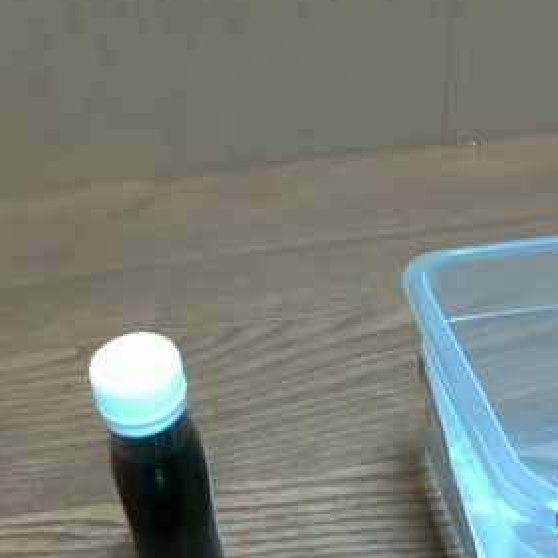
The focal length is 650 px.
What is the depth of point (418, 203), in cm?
52.4
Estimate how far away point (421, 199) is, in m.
0.53
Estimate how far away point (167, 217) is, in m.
0.55
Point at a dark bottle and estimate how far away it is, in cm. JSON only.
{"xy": [138, 366], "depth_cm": 20.8}
